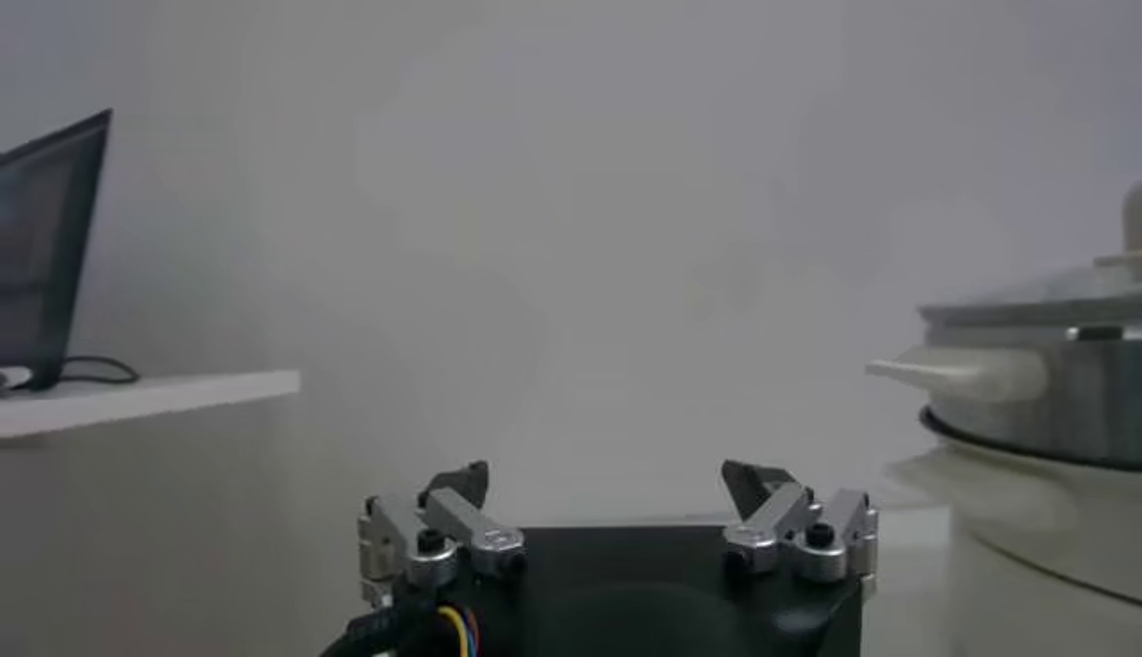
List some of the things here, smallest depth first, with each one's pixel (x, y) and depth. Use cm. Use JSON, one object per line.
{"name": "white electric cooking pot", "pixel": [1034, 388], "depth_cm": 26.6}
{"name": "white wall shelf", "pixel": [66, 406], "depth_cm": 32.5}
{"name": "black monitor", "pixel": [49, 184], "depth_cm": 60.6}

